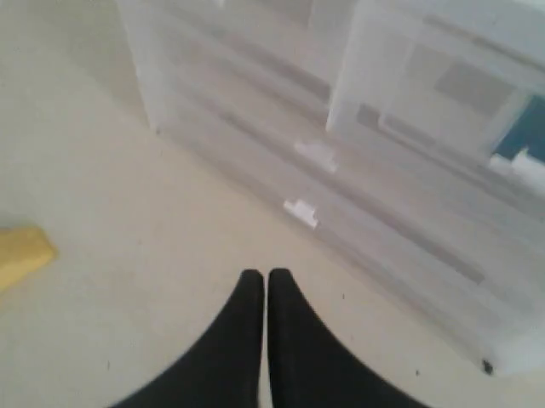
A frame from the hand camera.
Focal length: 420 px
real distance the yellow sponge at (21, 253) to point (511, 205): 0.323 m.
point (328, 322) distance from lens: 0.308 m.
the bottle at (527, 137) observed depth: 0.187 m.
